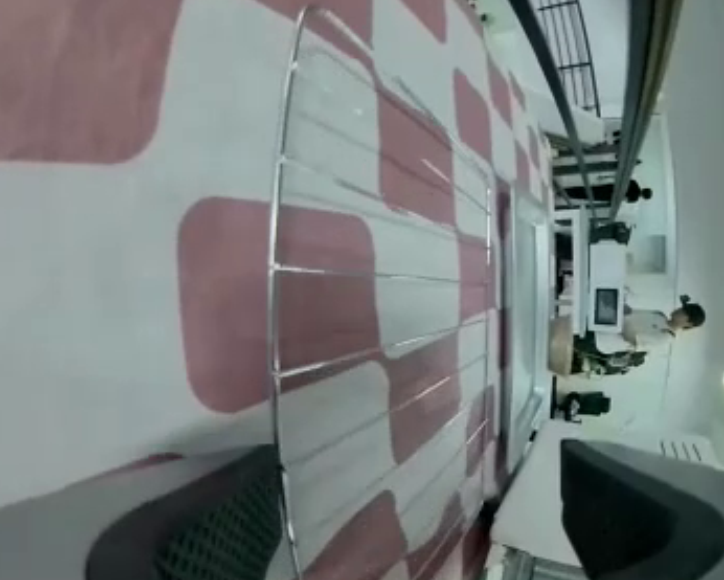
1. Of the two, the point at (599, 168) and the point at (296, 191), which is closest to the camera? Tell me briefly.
That's the point at (296, 191).
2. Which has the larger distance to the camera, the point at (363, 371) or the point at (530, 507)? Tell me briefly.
The point at (530, 507), it's more distant.
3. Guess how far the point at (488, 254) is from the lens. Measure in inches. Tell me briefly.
Looks like 10.4 inches.
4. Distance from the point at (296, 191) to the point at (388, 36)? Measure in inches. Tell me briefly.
They're about 4.5 inches apart.
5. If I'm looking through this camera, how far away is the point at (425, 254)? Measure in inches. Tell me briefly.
That's 7.2 inches.
